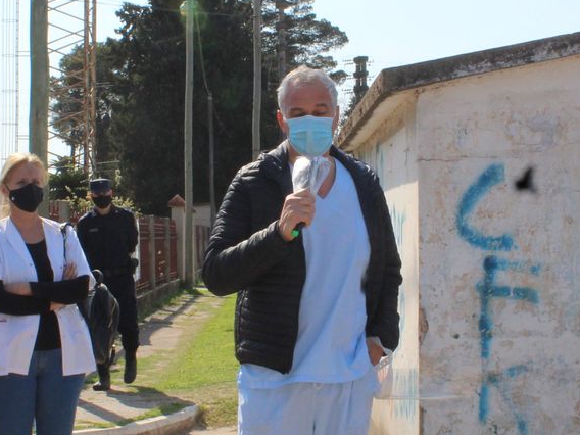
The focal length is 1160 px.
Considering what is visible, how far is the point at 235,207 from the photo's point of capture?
155 inches

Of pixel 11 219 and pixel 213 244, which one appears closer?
pixel 213 244

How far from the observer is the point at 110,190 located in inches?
419

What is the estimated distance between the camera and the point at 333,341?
3.82 m

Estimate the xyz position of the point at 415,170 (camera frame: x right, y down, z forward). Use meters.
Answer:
(0.60, -0.23, 5.60)

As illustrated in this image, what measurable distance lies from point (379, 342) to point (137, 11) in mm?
41190

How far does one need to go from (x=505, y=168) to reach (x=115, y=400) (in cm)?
547

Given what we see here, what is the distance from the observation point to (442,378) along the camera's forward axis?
5455mm

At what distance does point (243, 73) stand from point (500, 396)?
4031cm

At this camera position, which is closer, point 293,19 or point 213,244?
point 213,244

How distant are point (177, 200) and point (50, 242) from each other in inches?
1022

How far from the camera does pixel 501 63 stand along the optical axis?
5.41 metres

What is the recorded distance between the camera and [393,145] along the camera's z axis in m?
6.81

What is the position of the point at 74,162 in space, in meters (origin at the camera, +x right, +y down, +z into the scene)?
(-5.93, -1.50, 31.88)

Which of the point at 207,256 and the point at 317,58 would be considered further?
the point at 317,58

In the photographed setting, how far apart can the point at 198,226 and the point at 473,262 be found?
109 ft

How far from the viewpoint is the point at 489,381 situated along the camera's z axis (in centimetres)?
547

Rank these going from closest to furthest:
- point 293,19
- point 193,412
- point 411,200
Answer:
point 411,200
point 193,412
point 293,19

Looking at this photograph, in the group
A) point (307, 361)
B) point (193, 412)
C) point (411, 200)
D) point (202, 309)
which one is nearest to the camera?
point (307, 361)

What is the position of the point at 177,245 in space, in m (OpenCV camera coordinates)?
(-2.88, 0.71, 29.64)

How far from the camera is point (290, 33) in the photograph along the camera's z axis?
203 ft

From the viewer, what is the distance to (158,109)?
1719 inches

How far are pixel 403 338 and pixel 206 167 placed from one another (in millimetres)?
38936
